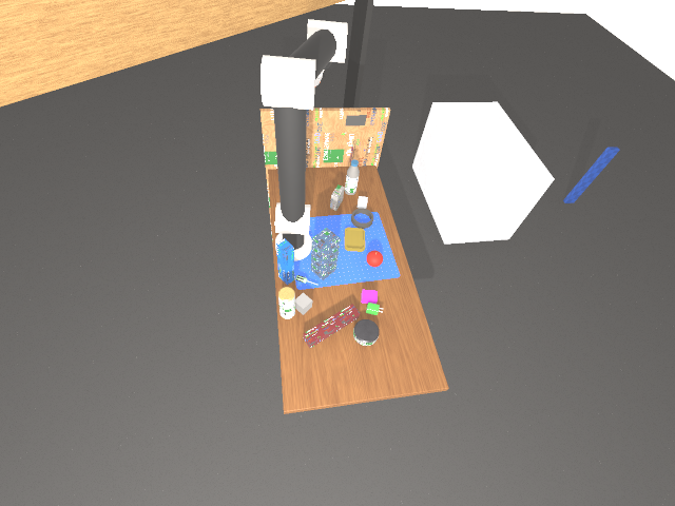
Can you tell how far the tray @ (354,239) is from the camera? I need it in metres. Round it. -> 1.5 meters
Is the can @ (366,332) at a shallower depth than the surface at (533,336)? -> yes
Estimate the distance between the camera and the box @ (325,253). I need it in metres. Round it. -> 1.2 meters
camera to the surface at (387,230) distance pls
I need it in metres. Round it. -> 1.5 meters
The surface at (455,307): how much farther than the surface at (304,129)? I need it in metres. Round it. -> 1.2 meters
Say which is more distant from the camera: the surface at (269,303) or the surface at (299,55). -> the surface at (269,303)
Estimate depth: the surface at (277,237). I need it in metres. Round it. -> 1.4 meters
